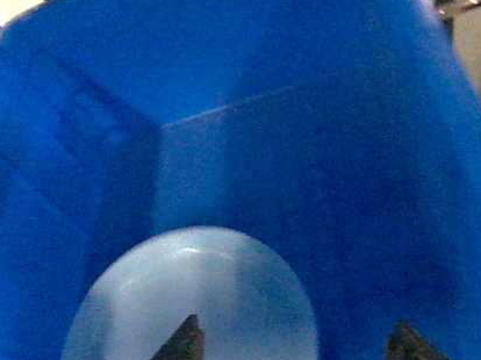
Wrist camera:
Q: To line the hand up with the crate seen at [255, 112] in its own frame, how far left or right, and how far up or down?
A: left 1.1 cm, down 6.7 cm
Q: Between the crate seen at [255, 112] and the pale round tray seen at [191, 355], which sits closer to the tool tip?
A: the pale round tray
